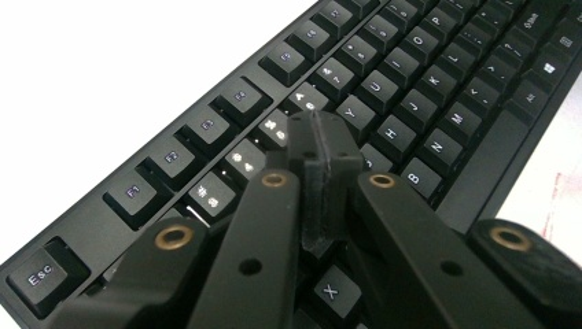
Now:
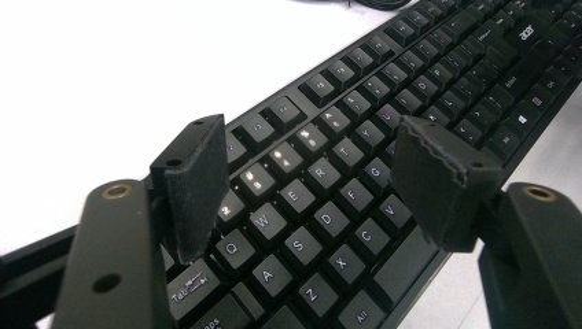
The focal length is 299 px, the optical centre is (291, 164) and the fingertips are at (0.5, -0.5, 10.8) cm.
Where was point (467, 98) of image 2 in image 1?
[477, 49]
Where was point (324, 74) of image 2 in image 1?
[290, 42]
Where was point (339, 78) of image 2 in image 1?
[310, 44]
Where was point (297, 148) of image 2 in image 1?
[262, 144]
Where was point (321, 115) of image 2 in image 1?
[290, 97]
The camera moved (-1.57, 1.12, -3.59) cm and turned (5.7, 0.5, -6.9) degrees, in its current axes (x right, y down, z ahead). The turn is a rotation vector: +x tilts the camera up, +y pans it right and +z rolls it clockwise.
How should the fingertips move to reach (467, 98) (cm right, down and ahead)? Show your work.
Same point in image 1: (477, 49)
Lens distortion: small
With the camera's turn undone = (477, 49) rotated by (-5.7, -0.5, 6.9) degrees = (478, 104)
Shift in x = 478 − 467 = 11 px
Pixels from centre = 478 − 291 = 187 px
Depth = (focal length × move right − pixels from centre × move ahead) / shift = (299 × (-1.57) − 187 × (-3.59)) / 11 = (-469.43 − (-671.33)) / 11 = 201.9 / 11 = 18.4 cm
Right of the camera = (x − centre x) × depth / focal length = (467 − 291) × 18.4 / 299 = 10.8 cm
Down from the camera = (y − centre y) × depth / focal length = (98 − 164) × 18.4 / 299 = -4.1 cm
From the fingertips = (right, down, depth) − fingertips = (10.8, -4.1, 18.4) − (0.5, -0.5, 10.8) = (10.3, -3.6, 7.6) cm
Between the fingers? no
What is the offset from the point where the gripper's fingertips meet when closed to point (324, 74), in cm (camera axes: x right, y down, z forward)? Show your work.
Same point in image 1: (290, 42)
Lens distortion: small
With the camera's turn undone = (290, 42) rotated by (-5.7, -0.5, 6.9) degrees = (300, 76)
Shift in x = 300 − 324 = -24 px
Pixels from centre = 300 − 291 = 9 px
Depth = (focal length × move right − pixels from centre × move ahead) / shift = (299 × (-1.57) − 9 × (-3.59)) / (-24) = (-469.43 − (-32.31)) / (-24) = -437.12 / (-24) = 18.2 cm
Right of the camera = (x − centre x) × depth / focal length = (324 − 291) × 18.2 / 299 = 2.0 cm
Down from the camera = (y − centre y) × depth / focal length = (74 − 164) × 18.2 / 299 = -5.5 cm
From the fingertips = (right, down, depth) − fingertips = (2.0, -5.5, 18.2) − (0.5, -0.5, 10.8) = (1.5, -5.0, 7.4) cm
Between the fingers? no
